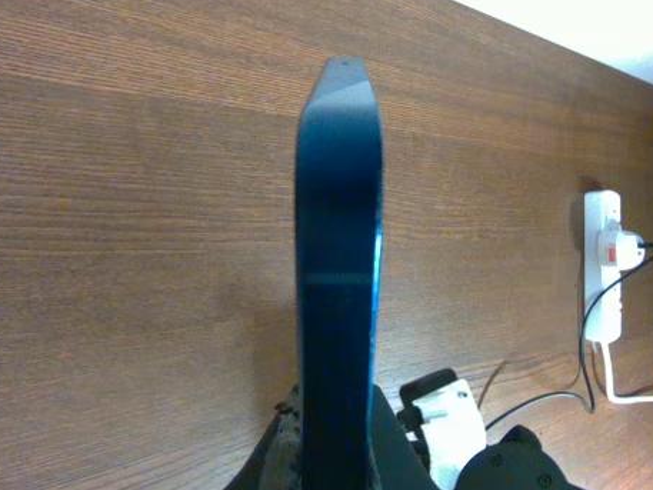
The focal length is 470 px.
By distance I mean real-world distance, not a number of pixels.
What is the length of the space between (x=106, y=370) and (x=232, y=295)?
95mm

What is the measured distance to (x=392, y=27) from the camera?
43.5cm

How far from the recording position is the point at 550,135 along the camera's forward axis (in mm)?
582

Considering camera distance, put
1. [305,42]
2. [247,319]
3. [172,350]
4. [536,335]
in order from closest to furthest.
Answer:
[172,350] → [247,319] → [305,42] → [536,335]

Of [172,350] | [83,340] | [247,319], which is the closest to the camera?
[83,340]

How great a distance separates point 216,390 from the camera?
1.110ft

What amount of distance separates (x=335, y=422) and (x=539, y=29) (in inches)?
24.75

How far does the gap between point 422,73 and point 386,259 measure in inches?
7.48

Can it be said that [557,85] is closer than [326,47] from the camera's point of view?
No

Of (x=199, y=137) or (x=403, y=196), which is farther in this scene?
(x=403, y=196)

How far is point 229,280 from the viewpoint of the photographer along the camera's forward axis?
1.132 feet

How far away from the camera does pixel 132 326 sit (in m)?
0.31

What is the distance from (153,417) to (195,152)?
0.18m

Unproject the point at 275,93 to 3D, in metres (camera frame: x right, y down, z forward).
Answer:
(-0.040, -0.119, 0.367)

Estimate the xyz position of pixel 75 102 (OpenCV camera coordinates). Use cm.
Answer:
(-15.5, -8.8, 29.2)

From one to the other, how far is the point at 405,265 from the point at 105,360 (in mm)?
264

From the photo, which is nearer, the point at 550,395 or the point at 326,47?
the point at 326,47

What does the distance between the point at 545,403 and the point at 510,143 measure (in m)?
0.33

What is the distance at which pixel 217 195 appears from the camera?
1.119ft

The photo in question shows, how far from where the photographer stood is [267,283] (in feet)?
1.19

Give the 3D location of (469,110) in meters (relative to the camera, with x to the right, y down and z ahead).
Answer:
(0.155, -0.146, 0.496)

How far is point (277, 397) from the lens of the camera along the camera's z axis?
36.5cm

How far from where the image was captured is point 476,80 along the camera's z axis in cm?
50.2
